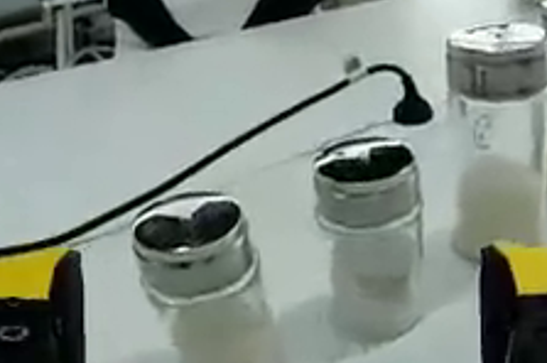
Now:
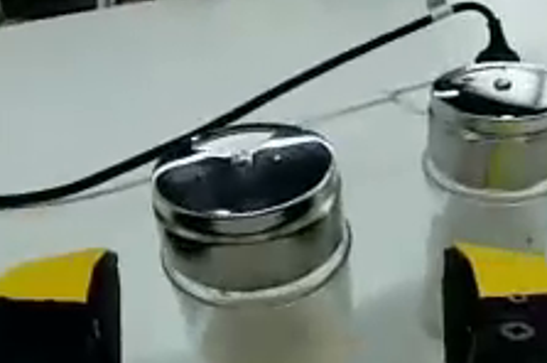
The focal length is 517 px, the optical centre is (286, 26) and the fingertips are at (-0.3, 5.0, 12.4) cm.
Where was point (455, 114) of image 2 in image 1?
[329, 181]
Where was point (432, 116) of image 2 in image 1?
[318, 180]
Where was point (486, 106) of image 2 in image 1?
[351, 174]
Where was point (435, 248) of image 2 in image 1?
[336, 270]
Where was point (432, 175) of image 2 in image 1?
[323, 223]
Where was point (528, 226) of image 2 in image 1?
[404, 255]
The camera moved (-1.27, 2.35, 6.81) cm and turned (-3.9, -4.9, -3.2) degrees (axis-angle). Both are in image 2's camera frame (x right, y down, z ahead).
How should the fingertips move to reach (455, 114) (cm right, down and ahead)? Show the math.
In image 1: (329, 181)
Lens distortion: small
With the camera's turn undone = (329, 181) rotated by (3.9, 4.9, 3.2) degrees = (365, 148)
Shift in x = 365 - 455 = -90 px
Pixels from centre = 365 - 286 = 79 px
Depth = (focal length * move right - pixels from centre * move ahead) / shift = (517 * (-1.27) - 79 * 6.81) / (-90) = (-656.59 - 537.99) / (-90) = -1194.58 / (-90) = 13.3 cm
Right of the camera ~ 4.6 cm
Down from the camera ~ 2.4 cm
Offset = (right, down, depth) - fingertips = (4.6, 2.4, 13.3) - (-0.3, 5.0, 12.4) = (4.9, -2.6, 0.9) cm
Between the fingers? no
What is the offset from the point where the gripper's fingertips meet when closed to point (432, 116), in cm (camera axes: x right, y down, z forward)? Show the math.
In image 1: (318, 180)
Lens distortion: small
With the camera's turn undone = (318, 180) rotated by (3.9, 4.9, 3.2) degrees = (354, 146)
Shift in x = 354 - 432 = -78 px
Pixels from centre = 354 - 286 = 68 px
Depth = (focal length * move right - pixels from centre * move ahead) / shift = (517 * (-1.27) - 68 * 6.81) / (-78) = (-656.59 - 463.08) / (-78) = -1119.67 / (-78) = 14.4 cm
Right of the camera ~ 4.2 cm
Down from the camera ~ 2.6 cm
Offset = (right, down, depth) - fingertips = (4.2, 2.6, 14.4) - (-0.3, 5.0, 12.4) = (4.5, -2.4, 2.0) cm
Between the fingers? no
